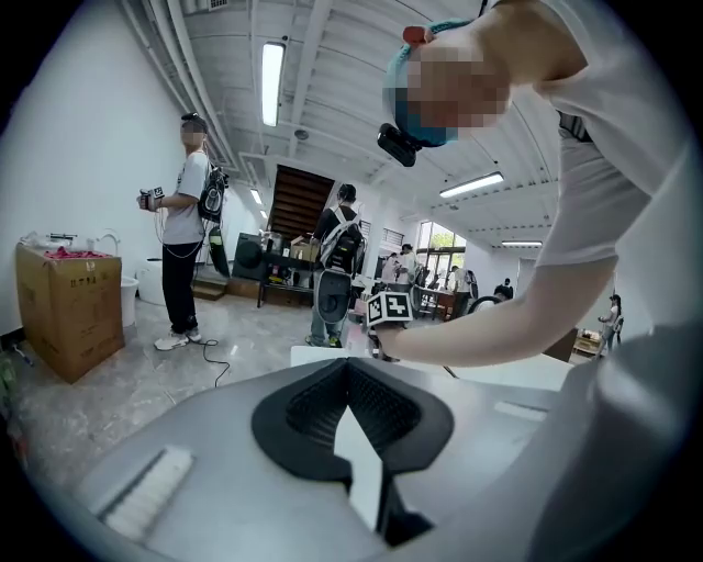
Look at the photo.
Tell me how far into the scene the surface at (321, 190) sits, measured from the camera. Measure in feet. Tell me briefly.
11.4 feet or so.
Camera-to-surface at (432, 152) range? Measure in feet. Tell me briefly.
Around 6.6 feet.
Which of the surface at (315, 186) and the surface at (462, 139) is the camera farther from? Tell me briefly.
The surface at (315, 186) is the more distant one.
